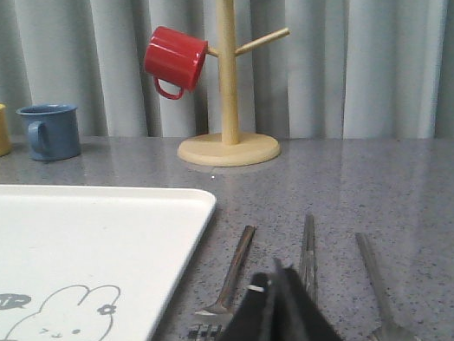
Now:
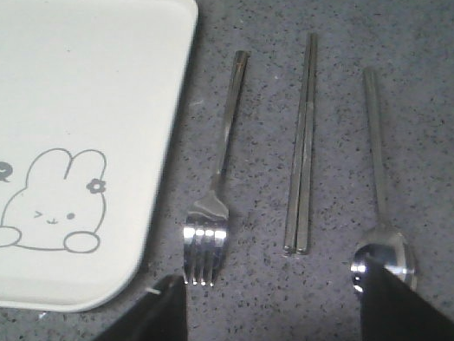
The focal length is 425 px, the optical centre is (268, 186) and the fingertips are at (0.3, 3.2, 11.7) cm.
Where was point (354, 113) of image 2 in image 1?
[351, 260]
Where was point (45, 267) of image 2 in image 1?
out of view
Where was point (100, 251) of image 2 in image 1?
out of view
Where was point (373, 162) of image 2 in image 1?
[375, 290]
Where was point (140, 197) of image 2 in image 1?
[147, 316]
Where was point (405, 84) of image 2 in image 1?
[393, 242]
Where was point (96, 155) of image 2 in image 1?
[112, 289]
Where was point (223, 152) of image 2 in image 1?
[231, 284]
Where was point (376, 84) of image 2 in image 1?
[368, 241]
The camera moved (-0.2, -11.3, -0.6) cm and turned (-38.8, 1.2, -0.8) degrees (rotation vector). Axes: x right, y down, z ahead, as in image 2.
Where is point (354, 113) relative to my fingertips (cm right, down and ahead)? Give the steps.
Same point in image 1: (351, 260)
Lens distortion: small
Corrected for the turn = (351, 260) rotated by (38.8, -1.2, 0.8) degrees = (352, -47)
Shift in y = -47 - 113 = -160 px
Pixels from centre = -47 - 186 = -233 px
Depth = (focal length * move down - pixels from centre * move ahead) / shift = (425 * (-11.3) - (-233) * (-0.6)) / (-160) = (-4802.5 - 139.8) / (-160) = -4942.3 / (-160) = 30.9 cm
Right of the camera = (x - centre x) * depth / focal length = (354 - 268) * 30.9 / 425 = 6.3 cm
Down from the camera = (y - centre y) * depth / focal length = (113 - 186) * 30.9 / 425 = -5.3 cm
From the fingertips = (right, down, depth) - fingertips = (6.3, -5.3, 30.9) - (0.3, 3.2, 11.7) = (6.0, -8.5, 19.2) cm
If I closed now, would that point be between the fingertips? no
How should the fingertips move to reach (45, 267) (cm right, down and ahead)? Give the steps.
Same point in image 1: out of view, so can't triangulate
Estimated depth ~ 24.4 cm
Right of the camera ~ -12.6 cm
Down from the camera ~ 4.6 cm
From the fingertips = (right, down, depth) - fingertips = (-12.6, 4.6, 24.4) - (0.3, 3.2, 11.7) = (-12.9, 1.4, 12.7) cm
If I closed now, would that point be between the fingertips? no
